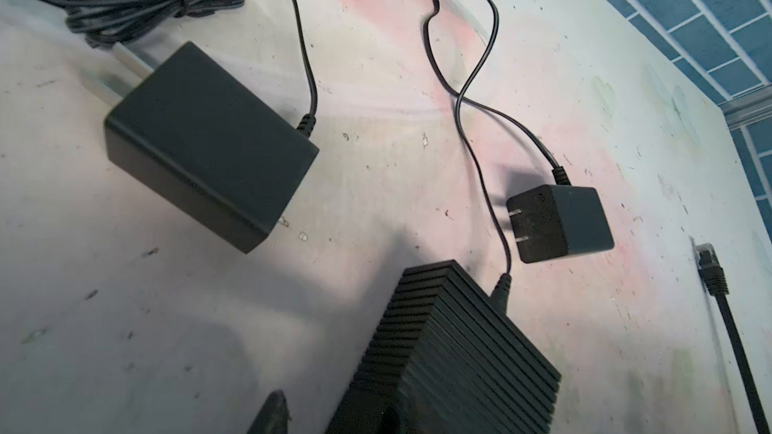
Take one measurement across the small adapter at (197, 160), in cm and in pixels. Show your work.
True size ≈ 3.8 cm
Edge pixels: (170, 201), (247, 88)
Apparent size = √((247 − 170)² + (201 − 88)²) = 137 px
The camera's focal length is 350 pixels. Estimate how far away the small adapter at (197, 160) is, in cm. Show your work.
Depth = focal length × true size ÷ apparent size = 350 × 3.8 ÷ 137 = 9.7 cm
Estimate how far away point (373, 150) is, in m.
0.158
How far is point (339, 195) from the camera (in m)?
0.142
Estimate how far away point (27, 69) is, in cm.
10.1
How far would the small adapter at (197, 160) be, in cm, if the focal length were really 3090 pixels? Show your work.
Depth = focal length × true size ÷ apparent size = 3090 × 3.8 ÷ 137 = 85.7 cm
